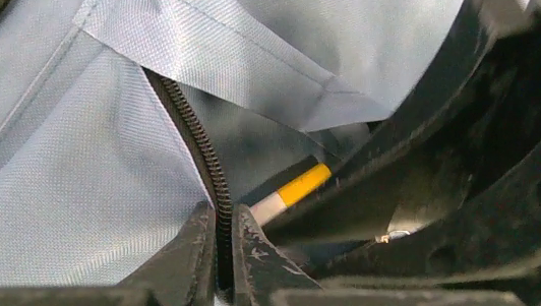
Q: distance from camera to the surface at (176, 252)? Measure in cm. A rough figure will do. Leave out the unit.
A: 10
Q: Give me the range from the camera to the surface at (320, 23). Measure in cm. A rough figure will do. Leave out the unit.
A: 21
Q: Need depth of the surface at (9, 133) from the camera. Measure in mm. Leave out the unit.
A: 144
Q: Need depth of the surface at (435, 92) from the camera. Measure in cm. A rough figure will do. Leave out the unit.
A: 13
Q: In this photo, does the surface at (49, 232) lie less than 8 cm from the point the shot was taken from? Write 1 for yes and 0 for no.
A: 0
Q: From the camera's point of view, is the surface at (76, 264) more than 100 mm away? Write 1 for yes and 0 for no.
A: 1
